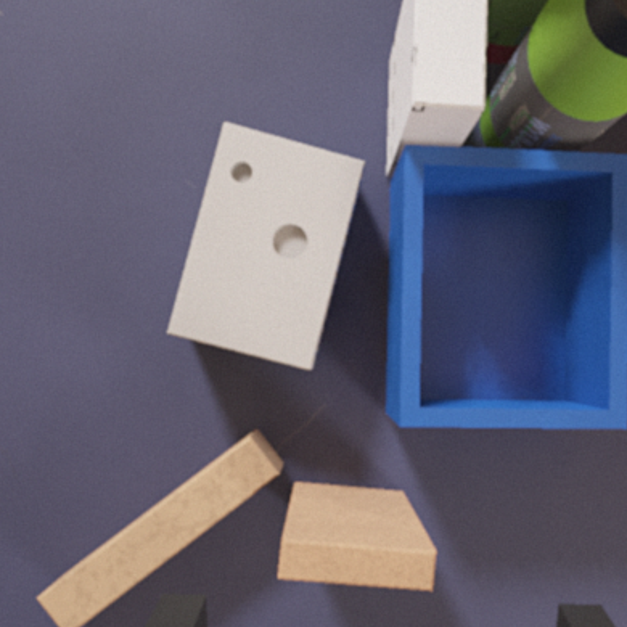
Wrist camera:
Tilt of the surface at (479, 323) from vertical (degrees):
90 deg
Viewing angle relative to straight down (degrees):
4 deg
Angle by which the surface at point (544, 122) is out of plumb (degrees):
0 deg
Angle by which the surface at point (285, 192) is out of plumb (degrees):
90 deg
